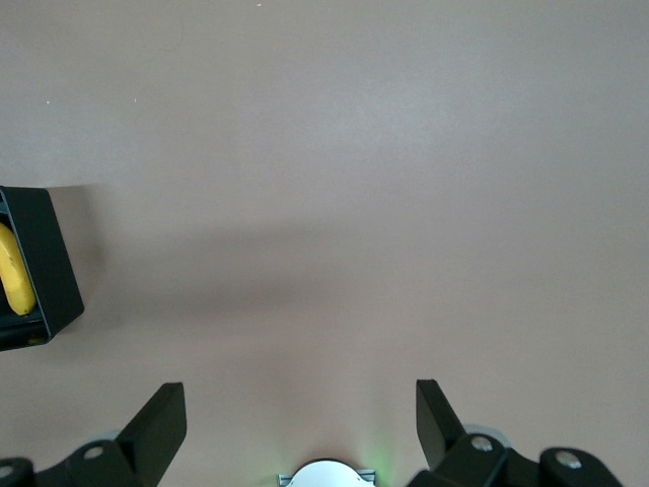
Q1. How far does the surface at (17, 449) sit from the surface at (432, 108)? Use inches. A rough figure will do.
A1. 39 in.

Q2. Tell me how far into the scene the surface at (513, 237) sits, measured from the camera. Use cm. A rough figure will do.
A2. 65 cm.

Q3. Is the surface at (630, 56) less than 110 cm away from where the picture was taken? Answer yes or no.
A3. Yes.

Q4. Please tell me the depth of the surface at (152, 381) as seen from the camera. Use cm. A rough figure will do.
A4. 72 cm.

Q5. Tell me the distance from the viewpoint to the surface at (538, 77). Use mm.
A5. 599 mm.

